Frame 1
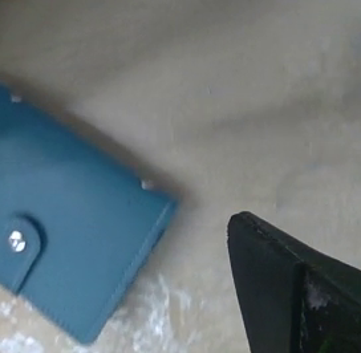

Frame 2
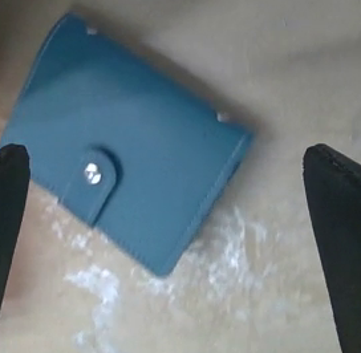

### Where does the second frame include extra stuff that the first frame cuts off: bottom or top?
bottom

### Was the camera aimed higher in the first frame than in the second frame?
yes

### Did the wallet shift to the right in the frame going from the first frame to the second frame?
yes

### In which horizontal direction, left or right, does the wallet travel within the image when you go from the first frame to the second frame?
right

